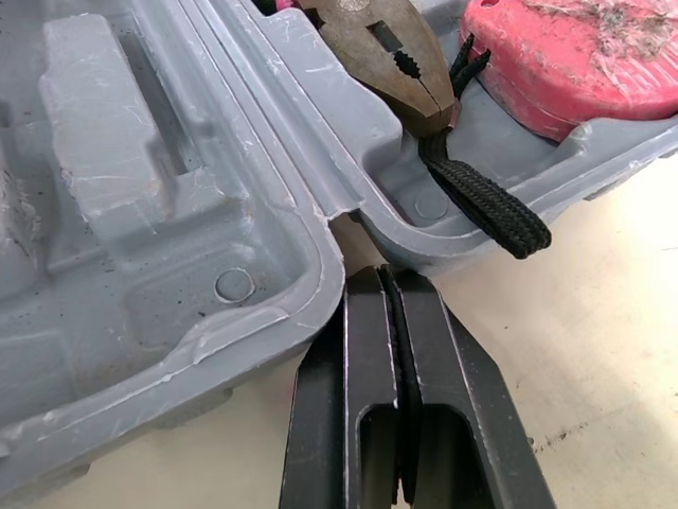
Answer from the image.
Question: Need depth of the surface at [97, 280] from the camera. Report lengths in centimeters. No need to be exact.
Answer: I'd estimate 9 centimetres.

Question: Need depth of the surface at [150, 172] from the camera. Report lengths in centimeters. No need to be exact.
Answer: I'd estimate 10 centimetres.

Question: Need depth of the surface at [642, 58] from the camera. Report lengths in centimeters. No need to be exact.
Answer: I'd estimate 9 centimetres.

Question: Need depth of the tape measure at [573, 53] from the camera. Report lengths in centimeters. No need to be exact.
Answer: I'd estimate 10 centimetres.

Question: Need depth of the surface at [325, 308] from the camera. Report lengths in centimeters. No need to be exact.
Answer: I'd estimate 7 centimetres.

Question: Need depth of the surface at [124, 398] from the camera. Report lengths in centimeters. No need to be exact.
Answer: I'd estimate 7 centimetres.

Question: Find the distance between the surface at [623, 83] and the camera. Report lengths in centimeters. No need to be exact.
Answer: The depth is 9 centimetres.

